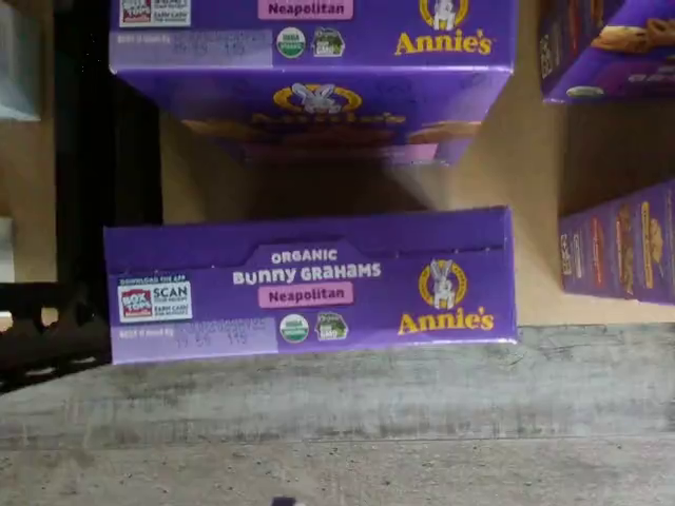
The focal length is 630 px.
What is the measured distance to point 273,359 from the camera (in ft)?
1.600

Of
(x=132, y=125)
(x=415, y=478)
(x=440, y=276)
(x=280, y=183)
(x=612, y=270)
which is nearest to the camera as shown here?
(x=440, y=276)

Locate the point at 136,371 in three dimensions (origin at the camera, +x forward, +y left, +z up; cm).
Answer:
(49.8, 16.4, -8.3)

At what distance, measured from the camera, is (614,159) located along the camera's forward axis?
0.398 metres

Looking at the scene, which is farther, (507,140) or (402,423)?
(402,423)

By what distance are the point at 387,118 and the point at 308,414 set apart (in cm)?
28.0

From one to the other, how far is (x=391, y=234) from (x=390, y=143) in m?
0.122

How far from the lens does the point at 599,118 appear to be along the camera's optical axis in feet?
1.311

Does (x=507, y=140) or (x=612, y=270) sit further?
(x=507, y=140)

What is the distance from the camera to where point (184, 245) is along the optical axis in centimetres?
21.4

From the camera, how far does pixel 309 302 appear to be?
210 millimetres

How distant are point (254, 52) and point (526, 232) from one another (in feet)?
0.797

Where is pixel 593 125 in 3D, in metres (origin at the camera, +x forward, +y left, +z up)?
(0.400, -0.154, 0.087)

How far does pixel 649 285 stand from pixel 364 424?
0.269 m

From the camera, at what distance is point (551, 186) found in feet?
1.318

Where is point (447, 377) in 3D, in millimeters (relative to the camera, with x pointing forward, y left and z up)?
(474, -75, -84)

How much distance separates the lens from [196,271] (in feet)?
0.698

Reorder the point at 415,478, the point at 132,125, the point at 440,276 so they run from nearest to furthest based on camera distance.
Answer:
the point at 440,276
the point at 132,125
the point at 415,478

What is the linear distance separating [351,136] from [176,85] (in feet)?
0.309

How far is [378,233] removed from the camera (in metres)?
0.209

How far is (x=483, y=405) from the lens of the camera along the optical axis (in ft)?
1.543

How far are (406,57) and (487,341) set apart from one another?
98 millimetres
